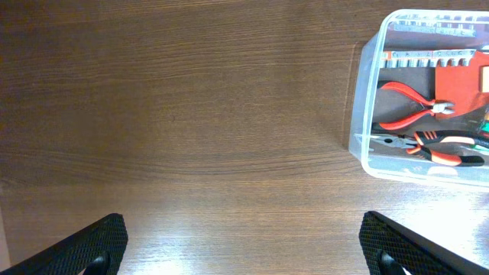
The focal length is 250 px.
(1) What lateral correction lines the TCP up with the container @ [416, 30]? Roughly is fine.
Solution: 0.21 meters to the right
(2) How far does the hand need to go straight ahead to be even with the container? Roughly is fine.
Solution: 0.26 meters
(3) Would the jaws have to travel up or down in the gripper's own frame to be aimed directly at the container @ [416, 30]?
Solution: up
